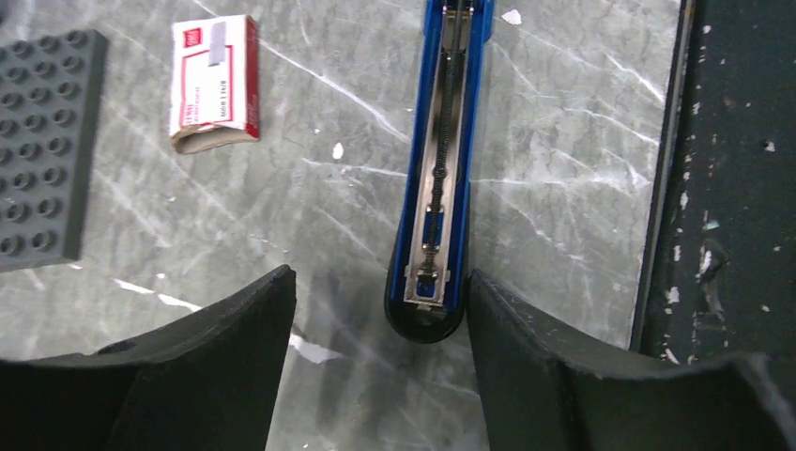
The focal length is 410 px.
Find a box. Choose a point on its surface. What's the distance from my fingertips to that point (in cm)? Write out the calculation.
Where the fingertips would meet: pixel (380, 275), depth ≈ 14.9 cm
Box: pixel (214, 119), depth ≈ 18.5 cm
Forward = object depth − fingertip depth = 18.5 − 14.9 = 3.6 cm
Right of the fingertips ≈ -7.7 cm
Down from the fingertips ≈ -6.7 cm
Distance = √(forward² + right² + down²) = √(3.6² + (-7.7)² + (-6.7)²) = 10.8 cm
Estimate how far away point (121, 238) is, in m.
0.188
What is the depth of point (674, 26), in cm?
18.2
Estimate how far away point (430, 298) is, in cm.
14.1
